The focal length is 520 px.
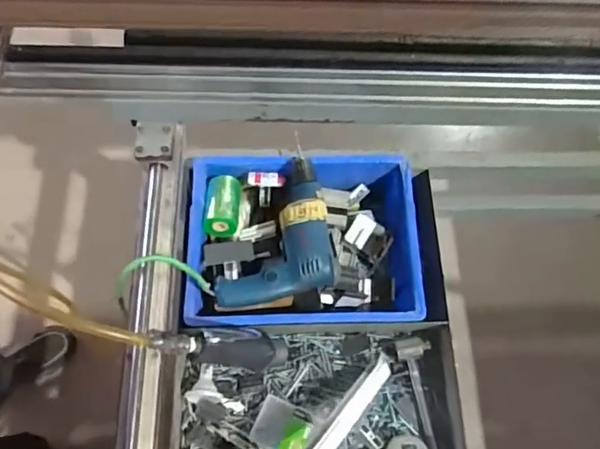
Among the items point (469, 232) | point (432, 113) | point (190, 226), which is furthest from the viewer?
point (469, 232)

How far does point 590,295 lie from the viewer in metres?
1.369

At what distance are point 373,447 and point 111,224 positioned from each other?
0.919 m

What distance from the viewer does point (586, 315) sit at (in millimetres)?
1363

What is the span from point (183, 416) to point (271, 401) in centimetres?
13.0

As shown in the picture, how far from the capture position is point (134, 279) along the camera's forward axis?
65.7 centimetres

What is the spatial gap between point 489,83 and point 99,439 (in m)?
1.081

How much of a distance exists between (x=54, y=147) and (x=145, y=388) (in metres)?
1.093

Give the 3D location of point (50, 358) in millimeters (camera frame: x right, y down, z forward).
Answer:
(-594, 320, 1240)

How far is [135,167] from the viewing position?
1401mm

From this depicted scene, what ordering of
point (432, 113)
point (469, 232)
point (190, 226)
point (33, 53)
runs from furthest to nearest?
point (469, 232)
point (190, 226)
point (432, 113)
point (33, 53)

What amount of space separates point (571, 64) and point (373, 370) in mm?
491

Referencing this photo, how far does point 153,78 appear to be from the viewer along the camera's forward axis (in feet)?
2.062

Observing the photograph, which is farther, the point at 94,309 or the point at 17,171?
the point at 17,171

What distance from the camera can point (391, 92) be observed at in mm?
658

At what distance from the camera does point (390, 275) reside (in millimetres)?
829

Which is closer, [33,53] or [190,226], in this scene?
[33,53]

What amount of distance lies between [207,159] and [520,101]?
0.466 m

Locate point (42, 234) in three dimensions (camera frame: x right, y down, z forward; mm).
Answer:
(-687, 27, 1392)

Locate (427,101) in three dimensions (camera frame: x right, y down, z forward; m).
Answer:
(0.165, -0.159, 0.673)

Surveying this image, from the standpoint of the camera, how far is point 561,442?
4.207 ft

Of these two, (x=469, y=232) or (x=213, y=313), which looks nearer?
(x=213, y=313)

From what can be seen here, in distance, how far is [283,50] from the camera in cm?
62.3
